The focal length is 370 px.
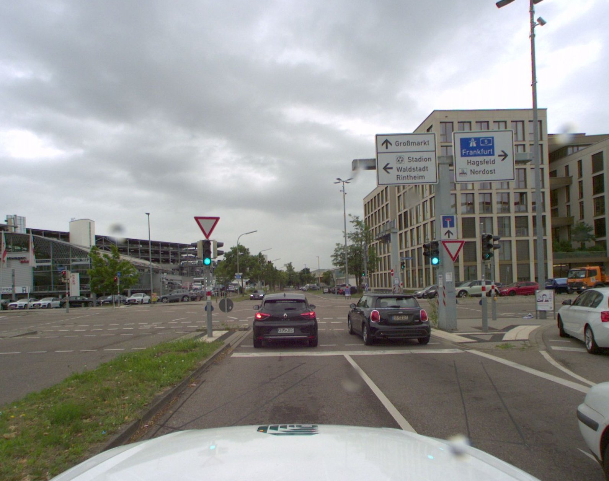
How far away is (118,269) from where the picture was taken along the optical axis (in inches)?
1560

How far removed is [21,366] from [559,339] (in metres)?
13.0

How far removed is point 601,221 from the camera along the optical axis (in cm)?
6371

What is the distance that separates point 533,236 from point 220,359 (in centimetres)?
6071

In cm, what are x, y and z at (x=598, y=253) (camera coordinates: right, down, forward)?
(4553, 241, 6107)

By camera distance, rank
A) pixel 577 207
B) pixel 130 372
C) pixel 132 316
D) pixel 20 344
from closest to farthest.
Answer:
1. pixel 130 372
2. pixel 20 344
3. pixel 132 316
4. pixel 577 207

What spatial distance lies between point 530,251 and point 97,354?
6158cm

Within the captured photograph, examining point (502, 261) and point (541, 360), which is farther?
point (502, 261)

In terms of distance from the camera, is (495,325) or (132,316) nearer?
(495,325)

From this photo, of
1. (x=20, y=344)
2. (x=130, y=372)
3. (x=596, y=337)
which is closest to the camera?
(x=130, y=372)

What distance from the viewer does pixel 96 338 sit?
12455mm

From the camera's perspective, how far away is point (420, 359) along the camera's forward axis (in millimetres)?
7627

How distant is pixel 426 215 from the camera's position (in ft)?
202

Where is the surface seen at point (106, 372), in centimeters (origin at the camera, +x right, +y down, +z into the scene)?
(-338, 222, 591)

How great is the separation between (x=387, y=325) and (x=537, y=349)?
10.8 ft

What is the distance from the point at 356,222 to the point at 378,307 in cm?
4759

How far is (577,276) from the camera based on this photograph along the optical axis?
125 feet

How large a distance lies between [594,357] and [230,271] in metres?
49.1

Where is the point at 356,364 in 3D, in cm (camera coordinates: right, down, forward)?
(98, 242, 712)

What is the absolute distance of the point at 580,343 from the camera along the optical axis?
364 inches

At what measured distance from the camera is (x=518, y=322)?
14.7 m

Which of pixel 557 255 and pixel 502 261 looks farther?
pixel 557 255

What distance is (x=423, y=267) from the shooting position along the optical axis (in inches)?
2418
